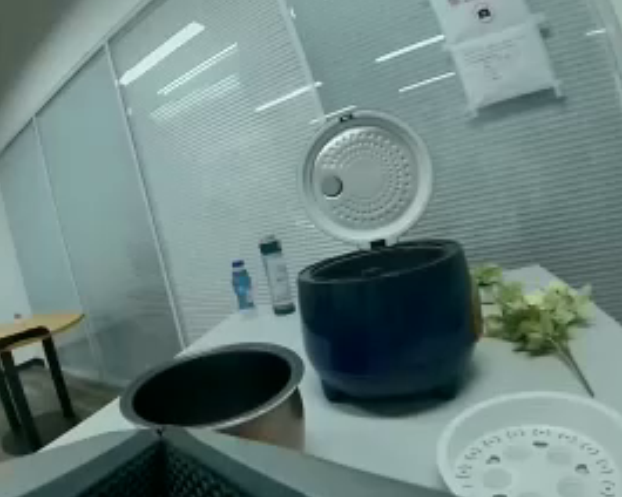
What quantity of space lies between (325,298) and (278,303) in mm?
656

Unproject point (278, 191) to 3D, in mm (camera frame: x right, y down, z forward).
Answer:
(-138, -255, 1603)

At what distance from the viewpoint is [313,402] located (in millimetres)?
617

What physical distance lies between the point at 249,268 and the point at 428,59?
115.9cm

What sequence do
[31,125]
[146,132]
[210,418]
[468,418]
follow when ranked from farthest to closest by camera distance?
[31,125] > [146,132] > [210,418] > [468,418]

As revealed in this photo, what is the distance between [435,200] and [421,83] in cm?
42.3

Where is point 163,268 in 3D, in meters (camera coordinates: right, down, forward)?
(-0.851, 0.119, 1.966)

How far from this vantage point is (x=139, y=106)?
1.81 m

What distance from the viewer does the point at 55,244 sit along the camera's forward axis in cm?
240.0

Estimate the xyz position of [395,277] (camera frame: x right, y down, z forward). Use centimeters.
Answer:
(11.4, 3.8, 50.7)

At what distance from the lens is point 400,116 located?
4.510ft

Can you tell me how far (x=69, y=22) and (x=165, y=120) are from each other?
1257 mm

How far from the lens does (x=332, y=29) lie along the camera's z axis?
137.4 cm

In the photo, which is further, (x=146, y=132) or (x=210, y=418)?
(x=146, y=132)

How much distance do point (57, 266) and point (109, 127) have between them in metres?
1.39

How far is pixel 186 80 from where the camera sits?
1657 mm

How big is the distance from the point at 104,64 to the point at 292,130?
1375 millimetres

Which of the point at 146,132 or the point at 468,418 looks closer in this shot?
the point at 468,418

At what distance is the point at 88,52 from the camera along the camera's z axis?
72.46 inches

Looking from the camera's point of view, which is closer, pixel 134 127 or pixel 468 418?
pixel 468 418

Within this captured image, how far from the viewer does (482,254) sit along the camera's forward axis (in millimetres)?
1372

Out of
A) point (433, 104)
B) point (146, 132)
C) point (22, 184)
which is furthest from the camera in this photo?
point (22, 184)

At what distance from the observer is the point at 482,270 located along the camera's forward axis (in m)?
0.92
